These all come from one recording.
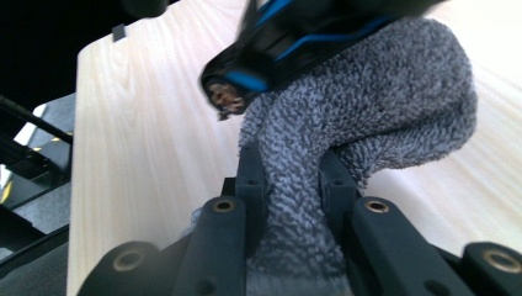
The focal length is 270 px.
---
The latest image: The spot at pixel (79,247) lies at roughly 0.220 metres from the camera.
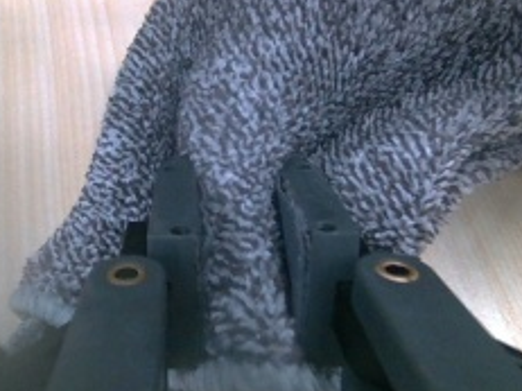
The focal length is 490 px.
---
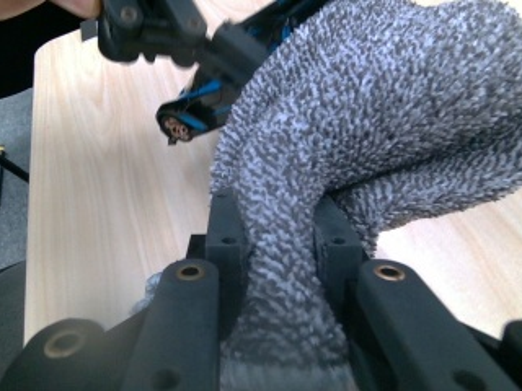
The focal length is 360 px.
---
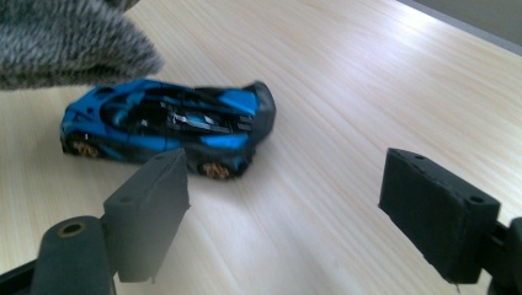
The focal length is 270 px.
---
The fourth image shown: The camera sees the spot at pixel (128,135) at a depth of 0.171 metres.
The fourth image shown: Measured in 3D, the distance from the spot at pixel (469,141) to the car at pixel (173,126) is 0.224 metres.
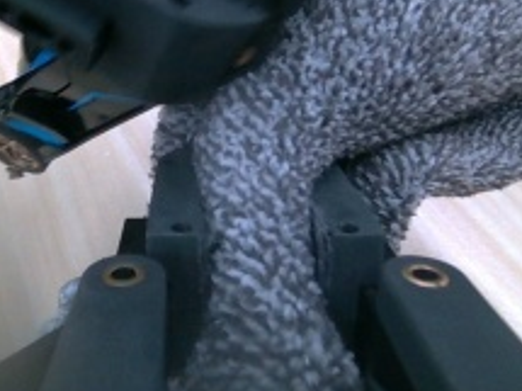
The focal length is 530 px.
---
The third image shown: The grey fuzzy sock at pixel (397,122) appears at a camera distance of 0.085 metres.
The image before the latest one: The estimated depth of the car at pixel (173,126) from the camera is 0.170 metres.
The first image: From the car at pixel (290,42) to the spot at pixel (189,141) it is 0.186 metres.
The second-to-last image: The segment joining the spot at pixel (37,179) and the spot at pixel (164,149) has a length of 0.089 metres.
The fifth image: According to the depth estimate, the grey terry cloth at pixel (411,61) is 0.085 metres from the camera.
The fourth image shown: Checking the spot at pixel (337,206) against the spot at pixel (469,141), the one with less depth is the spot at pixel (337,206).
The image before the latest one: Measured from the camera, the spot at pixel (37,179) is 0.175 metres away.
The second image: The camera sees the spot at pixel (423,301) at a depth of 0.065 metres.
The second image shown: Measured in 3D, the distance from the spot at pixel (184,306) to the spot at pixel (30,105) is 0.122 metres.
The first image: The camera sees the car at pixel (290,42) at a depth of 0.089 metres.
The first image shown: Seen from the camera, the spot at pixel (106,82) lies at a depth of 0.353 metres.
